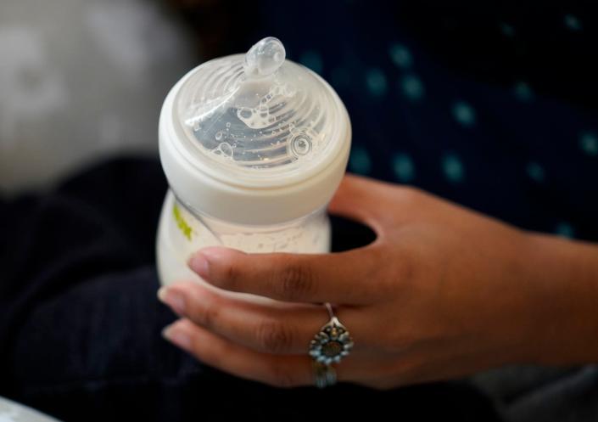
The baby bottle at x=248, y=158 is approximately 6.5 cm in width.
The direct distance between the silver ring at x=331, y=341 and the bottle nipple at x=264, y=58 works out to 11.1 cm.
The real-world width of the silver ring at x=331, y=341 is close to 1.5 cm.
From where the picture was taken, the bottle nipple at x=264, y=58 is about 34.4 cm away.
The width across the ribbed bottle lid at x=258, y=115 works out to 5.9 cm.
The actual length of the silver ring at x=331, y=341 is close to 2.2 cm.
